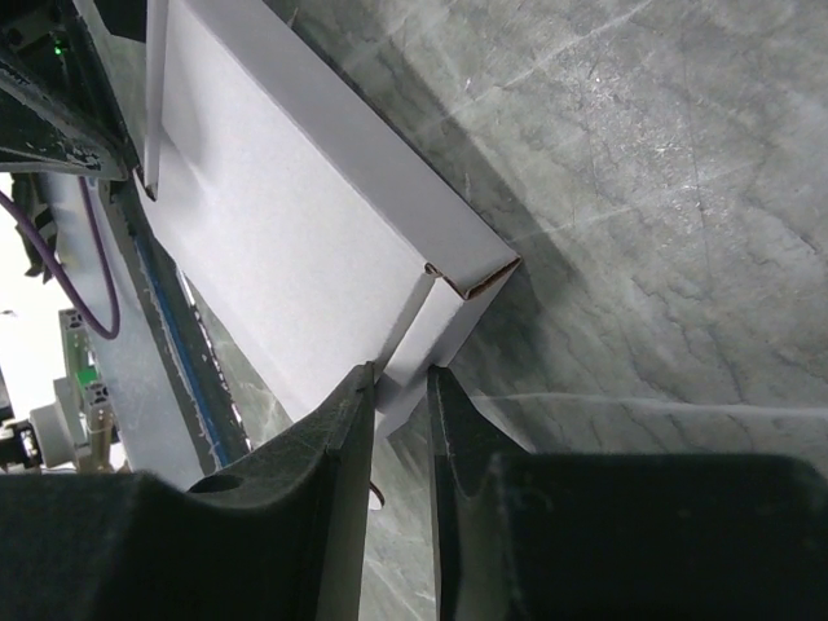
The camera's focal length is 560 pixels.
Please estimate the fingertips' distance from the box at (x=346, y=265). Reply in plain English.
That's about 3.4 centimetres.
